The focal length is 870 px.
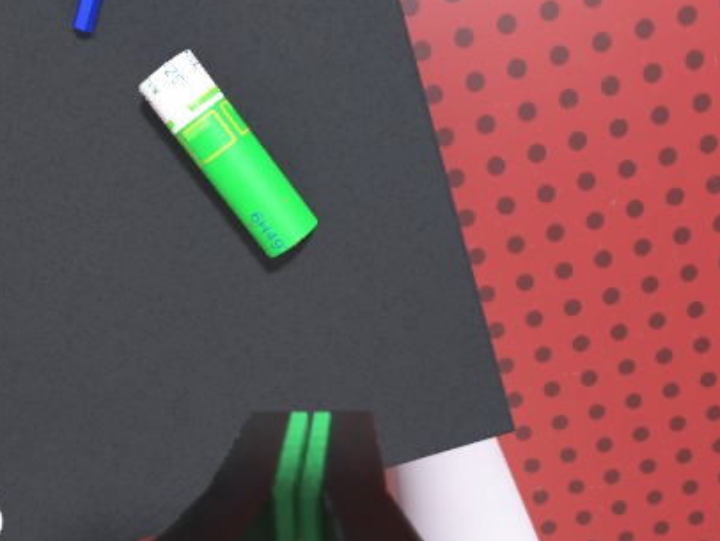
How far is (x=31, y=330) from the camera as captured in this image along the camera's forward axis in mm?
322

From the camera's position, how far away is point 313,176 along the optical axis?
1.021ft

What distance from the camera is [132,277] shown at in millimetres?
318

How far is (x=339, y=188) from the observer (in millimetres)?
313

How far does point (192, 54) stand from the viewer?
290mm

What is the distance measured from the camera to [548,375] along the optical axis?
3.294 feet

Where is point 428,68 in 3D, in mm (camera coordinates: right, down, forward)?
(70, -207, 915)

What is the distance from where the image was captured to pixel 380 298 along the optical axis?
0.323 metres

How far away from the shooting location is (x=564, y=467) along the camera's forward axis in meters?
1.035
